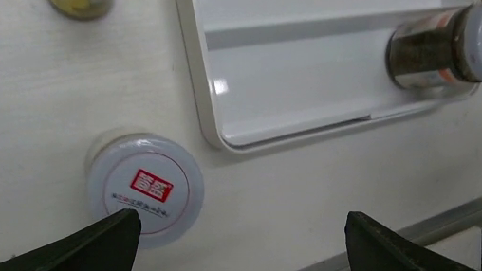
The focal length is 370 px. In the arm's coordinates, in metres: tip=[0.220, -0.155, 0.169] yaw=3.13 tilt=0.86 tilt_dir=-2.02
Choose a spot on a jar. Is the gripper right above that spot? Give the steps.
Jar: pixel (476, 43)
Spot straight below the gripper: (195, 194)
Offset right in the image ≈ 0.203 m
Offset up in the image ≈ 0.096 m
Image right, in the arm's axes = (cos(yaw), sin(yaw)) = (cos(3.13), sin(3.13)) = (-1.000, 0.012)
Image up, in the arm's axes = (-sin(yaw), cos(yaw)) = (-0.012, -1.000)
Move = offset right · image right + offset up · image up = 0.203 · (-1.000, 0.012) + 0.096 · (-0.012, -1.000) = (-0.204, -0.094) m
New position = tip + move = (0.220, -0.155) + (-0.204, -0.094) = (0.016, -0.249) m
Distance to move = √((-0.204)² + (-0.094)²) = 0.225 m
Lined up (within 0.02 m)? 0.225 ≥ 0.02, so no
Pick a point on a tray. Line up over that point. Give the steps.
Tray: pixel (289, 26)
Spot straight below the gripper: (195, 194)
Offset right in the image ≈ 0.106 m
Offset up in the image ≈ 0.118 m
Image right, in the arm's axes = (cos(yaw), sin(yaw)) = (cos(3.13), sin(3.13)) = (-1.000, 0.012)
Image up, in the arm's axes = (-sin(yaw), cos(yaw)) = (-0.012, -1.000)
Move = offset right · image right + offset up · image up = 0.106 · (-1.000, 0.012) + 0.118 · (-0.012, -1.000) = (-0.107, -0.117) m
New position = tip + move = (0.220, -0.155) + (-0.107, -0.117) = (0.113, -0.272) m
Distance to move = √((-0.107)² + (-0.117)²) = 0.159 m
Lined up before the move (within 0.02 m)? 0.159 ≥ 0.02, so no
